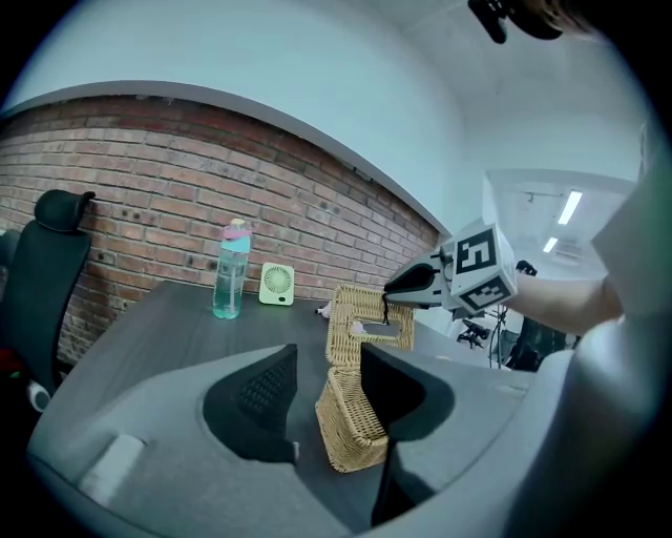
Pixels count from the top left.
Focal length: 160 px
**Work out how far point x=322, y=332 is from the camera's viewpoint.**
48.3 centimeters.

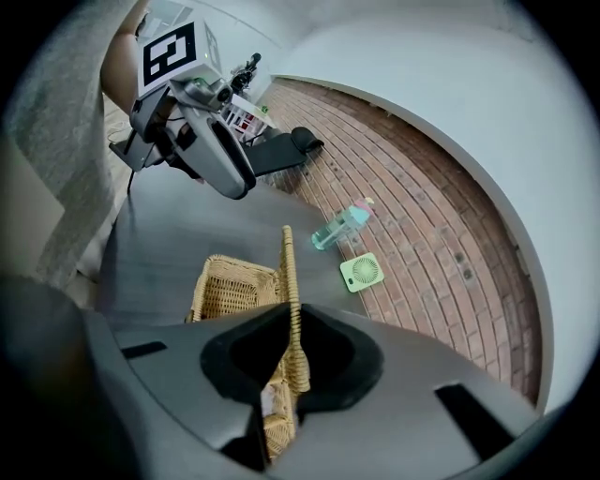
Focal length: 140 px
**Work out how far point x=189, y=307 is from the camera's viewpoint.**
19.2 centimeters.

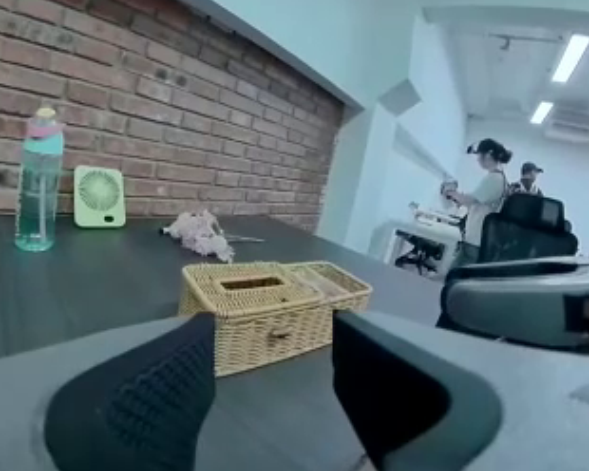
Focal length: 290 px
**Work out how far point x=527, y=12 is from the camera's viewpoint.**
101.8 centimeters.

